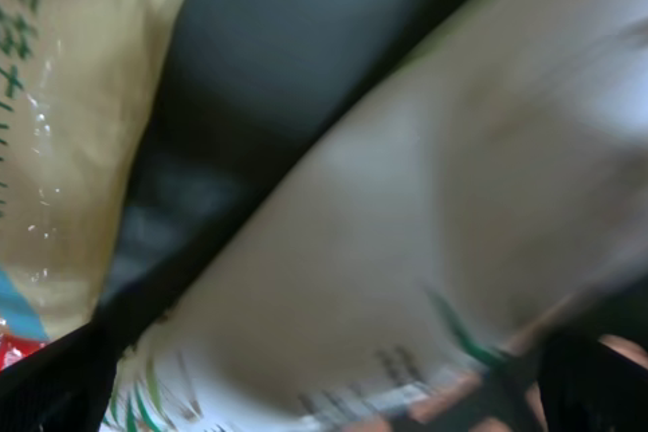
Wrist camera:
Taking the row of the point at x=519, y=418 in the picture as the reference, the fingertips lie above it.
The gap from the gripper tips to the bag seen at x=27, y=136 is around 68mm.
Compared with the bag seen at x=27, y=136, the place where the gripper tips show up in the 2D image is lower.
